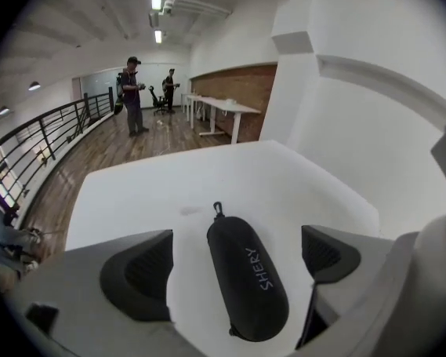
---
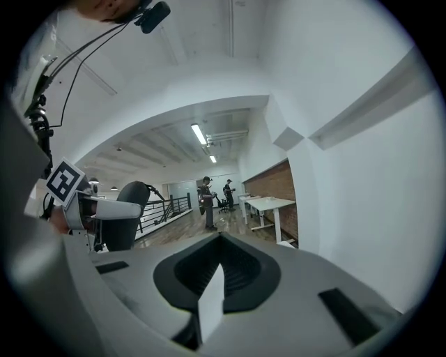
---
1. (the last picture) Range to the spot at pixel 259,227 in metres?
2.17
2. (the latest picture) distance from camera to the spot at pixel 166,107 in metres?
1.06
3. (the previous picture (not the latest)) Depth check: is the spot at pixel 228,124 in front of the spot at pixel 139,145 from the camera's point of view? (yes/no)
no
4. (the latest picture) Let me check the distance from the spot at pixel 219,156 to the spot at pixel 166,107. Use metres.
4.54
